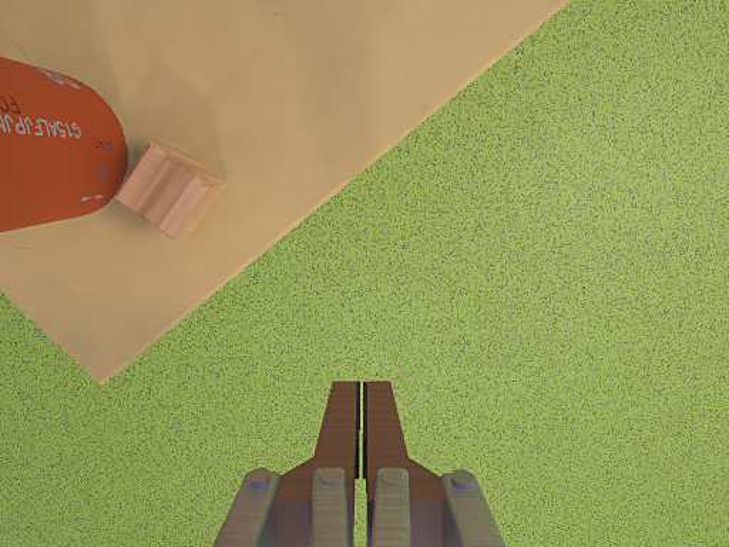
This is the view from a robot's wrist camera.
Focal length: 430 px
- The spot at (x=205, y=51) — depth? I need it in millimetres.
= 161
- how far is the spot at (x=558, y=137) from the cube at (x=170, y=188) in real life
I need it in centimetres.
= 79.6
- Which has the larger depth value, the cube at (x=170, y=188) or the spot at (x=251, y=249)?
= spot at (x=251, y=249)
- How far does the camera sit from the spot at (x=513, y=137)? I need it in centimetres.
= 78.9
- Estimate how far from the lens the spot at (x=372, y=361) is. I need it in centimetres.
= 89.8
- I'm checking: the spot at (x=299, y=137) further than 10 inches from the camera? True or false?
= false
